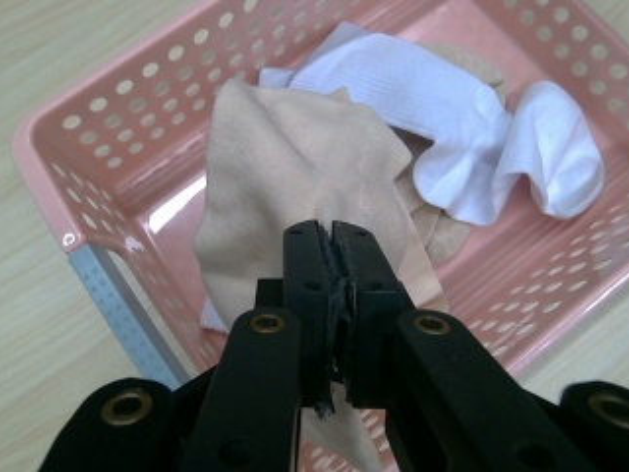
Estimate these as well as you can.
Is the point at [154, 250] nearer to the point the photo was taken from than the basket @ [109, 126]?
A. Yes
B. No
B
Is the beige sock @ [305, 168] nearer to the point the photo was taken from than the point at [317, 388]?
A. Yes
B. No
B
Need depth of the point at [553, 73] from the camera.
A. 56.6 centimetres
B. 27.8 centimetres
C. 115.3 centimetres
B
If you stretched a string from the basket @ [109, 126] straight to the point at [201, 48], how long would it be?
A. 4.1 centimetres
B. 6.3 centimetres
B
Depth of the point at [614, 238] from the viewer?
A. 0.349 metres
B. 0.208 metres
B
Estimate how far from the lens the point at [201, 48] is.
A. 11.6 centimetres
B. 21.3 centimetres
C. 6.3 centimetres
B
